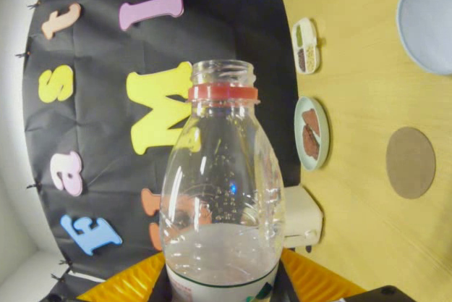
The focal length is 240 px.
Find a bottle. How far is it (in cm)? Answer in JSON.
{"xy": [223, 208], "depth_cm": 9.4}
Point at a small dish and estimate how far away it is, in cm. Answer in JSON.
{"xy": [313, 135], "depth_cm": 56.1}
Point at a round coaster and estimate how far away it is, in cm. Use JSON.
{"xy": [409, 156], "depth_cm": 23.1}
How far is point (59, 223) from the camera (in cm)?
109.3
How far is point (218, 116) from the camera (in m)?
0.099
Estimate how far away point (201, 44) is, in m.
0.750
